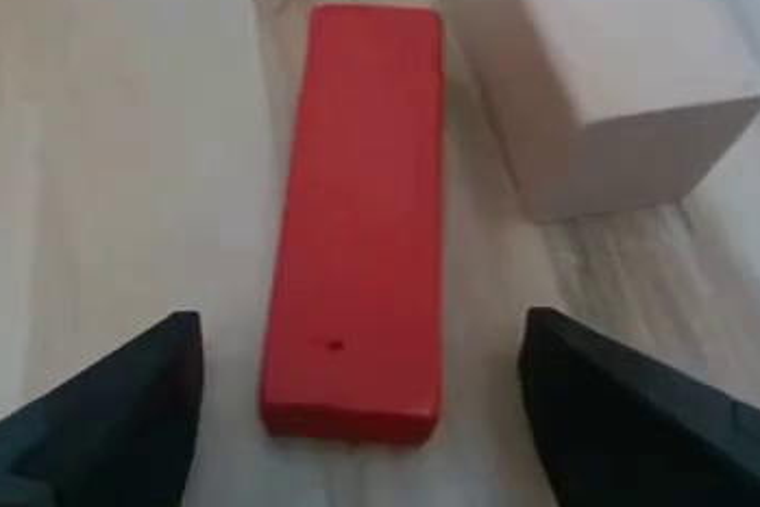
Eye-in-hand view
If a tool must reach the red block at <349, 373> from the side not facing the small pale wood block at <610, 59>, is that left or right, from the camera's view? left
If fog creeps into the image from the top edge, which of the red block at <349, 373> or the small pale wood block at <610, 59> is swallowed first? the small pale wood block
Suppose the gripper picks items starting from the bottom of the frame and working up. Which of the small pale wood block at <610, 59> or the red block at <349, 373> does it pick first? the red block
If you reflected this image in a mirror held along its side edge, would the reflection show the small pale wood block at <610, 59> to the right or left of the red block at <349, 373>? left
